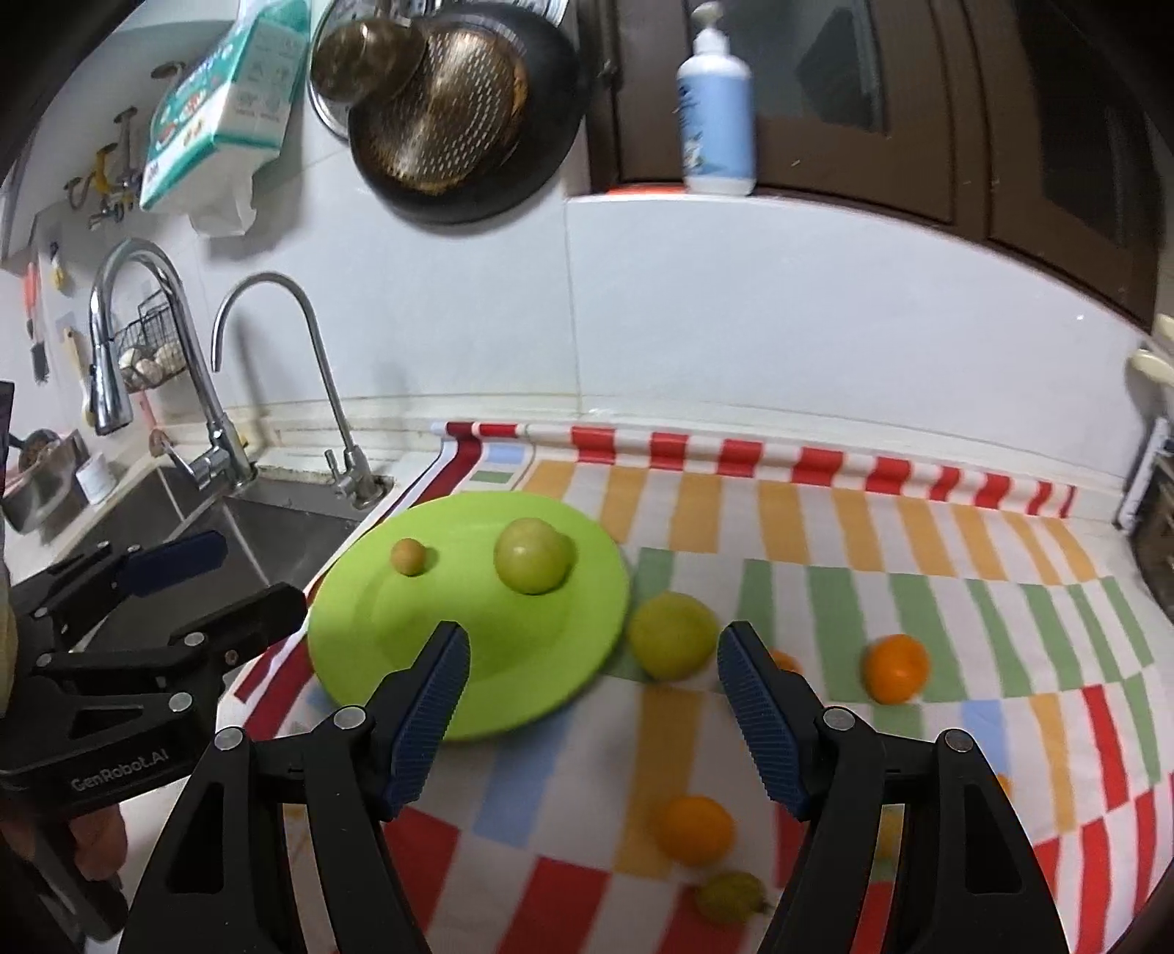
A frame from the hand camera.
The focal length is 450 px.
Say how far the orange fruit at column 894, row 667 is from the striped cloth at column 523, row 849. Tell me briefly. That's roughly 214 mm.
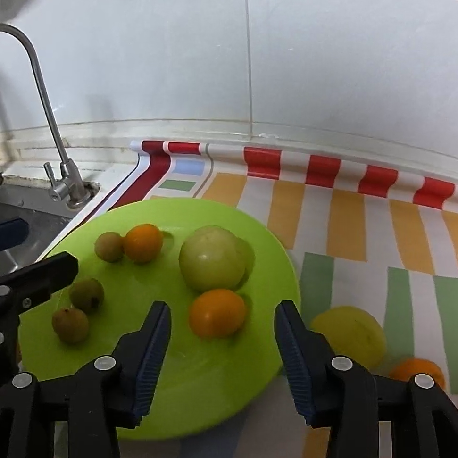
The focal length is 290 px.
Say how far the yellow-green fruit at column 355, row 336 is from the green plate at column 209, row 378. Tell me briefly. That's roughly 90 mm.
